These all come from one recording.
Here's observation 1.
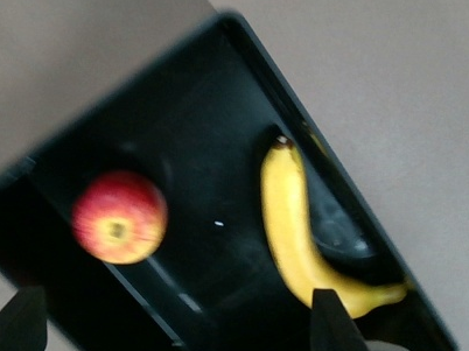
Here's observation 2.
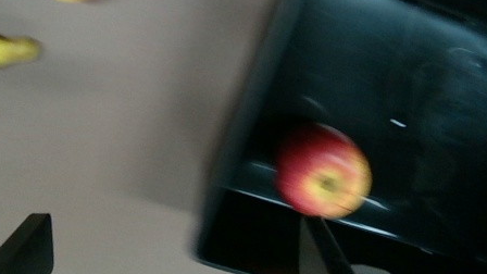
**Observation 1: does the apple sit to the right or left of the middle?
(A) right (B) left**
(B)

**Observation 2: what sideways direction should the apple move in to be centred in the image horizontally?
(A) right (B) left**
(B)

